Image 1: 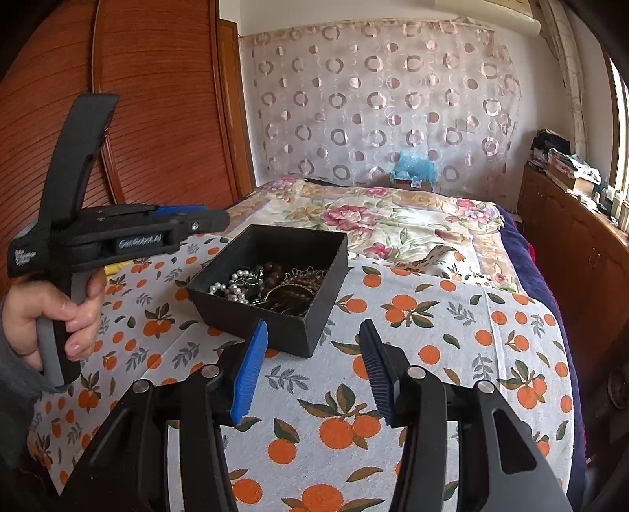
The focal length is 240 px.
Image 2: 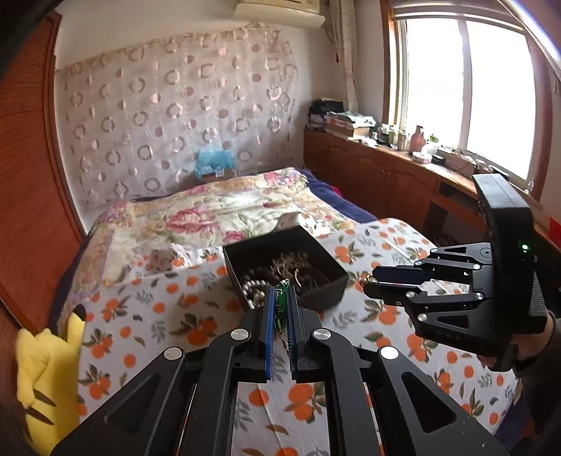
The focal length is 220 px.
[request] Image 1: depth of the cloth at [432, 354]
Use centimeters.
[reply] It's about 19.0 centimeters away.
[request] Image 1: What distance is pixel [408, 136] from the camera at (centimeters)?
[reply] It's roughly 162.6 centimeters from the lens.
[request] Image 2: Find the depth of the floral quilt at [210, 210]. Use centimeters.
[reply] 109.5 centimeters or so.
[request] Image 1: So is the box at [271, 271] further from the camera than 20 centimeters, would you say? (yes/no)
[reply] yes
